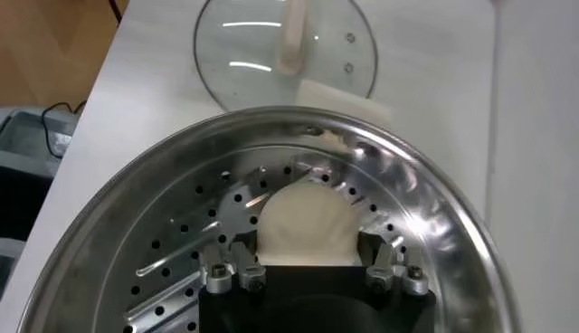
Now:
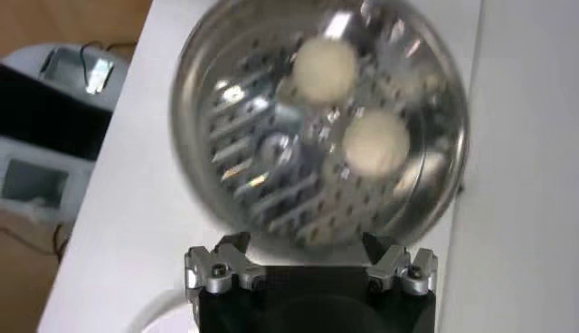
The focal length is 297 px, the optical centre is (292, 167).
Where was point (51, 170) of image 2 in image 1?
out of view
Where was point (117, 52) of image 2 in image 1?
hidden
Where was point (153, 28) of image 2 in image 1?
[89, 130]
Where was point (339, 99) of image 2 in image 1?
hidden
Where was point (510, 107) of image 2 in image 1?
[539, 211]
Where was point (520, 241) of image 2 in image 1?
out of view
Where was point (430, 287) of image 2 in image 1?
on the gripper
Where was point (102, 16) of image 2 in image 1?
[77, 71]
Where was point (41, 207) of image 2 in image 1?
out of view
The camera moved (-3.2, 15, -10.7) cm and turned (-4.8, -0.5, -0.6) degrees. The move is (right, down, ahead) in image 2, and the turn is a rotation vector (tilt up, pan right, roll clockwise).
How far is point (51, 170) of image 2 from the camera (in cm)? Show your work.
Match in image 1: out of view, so can't triangulate
Estimated depth ≈ 89.2 cm
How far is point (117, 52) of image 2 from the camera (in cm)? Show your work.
Match in image 1: hidden, so can't triangulate
Estimated depth ≈ 120.3 cm
